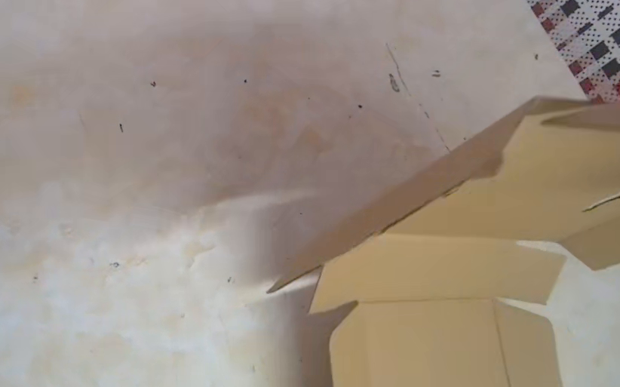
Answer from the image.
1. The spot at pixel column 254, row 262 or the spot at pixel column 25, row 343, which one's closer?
The spot at pixel column 25, row 343.
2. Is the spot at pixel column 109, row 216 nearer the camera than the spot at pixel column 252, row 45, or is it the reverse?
The spot at pixel column 109, row 216.
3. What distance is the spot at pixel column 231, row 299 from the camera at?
344 millimetres.
